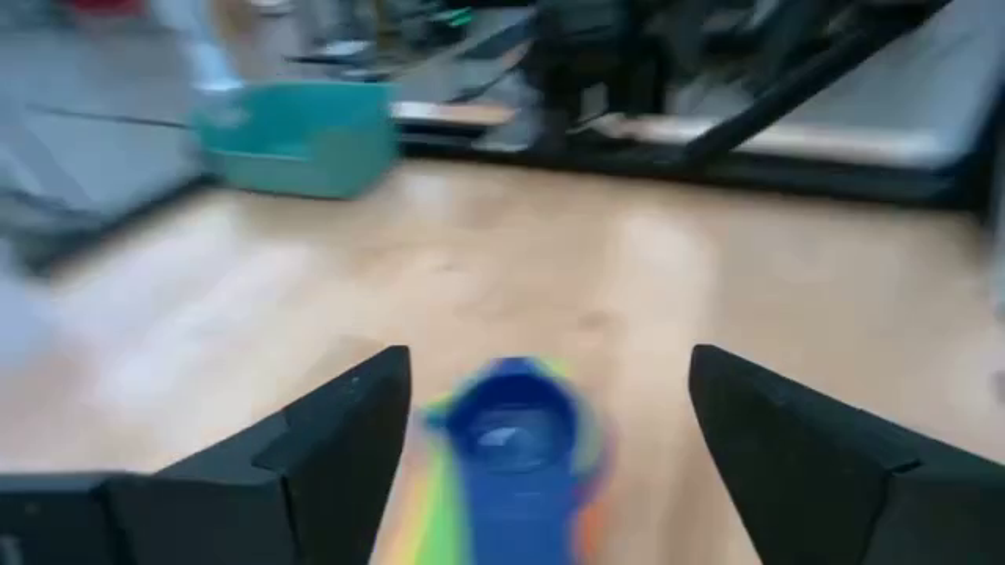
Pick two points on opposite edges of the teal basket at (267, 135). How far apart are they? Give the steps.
True size: about 21.3 cm
Edge pixels: (200, 140), (394, 140)
Size in pixels = 394 - 200 = 194 px
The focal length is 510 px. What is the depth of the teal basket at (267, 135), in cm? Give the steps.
Distance = focal length * true size / size in pixels = 510 * 21.3 / 194 = 56.0 cm
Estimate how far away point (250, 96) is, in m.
0.594
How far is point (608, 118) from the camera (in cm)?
54.4
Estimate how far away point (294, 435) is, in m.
0.067
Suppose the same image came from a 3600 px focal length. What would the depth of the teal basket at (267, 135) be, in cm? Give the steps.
Distance = focal length * true size / size in pixels = 3600 * 21.3 / 194 = 395.3 cm
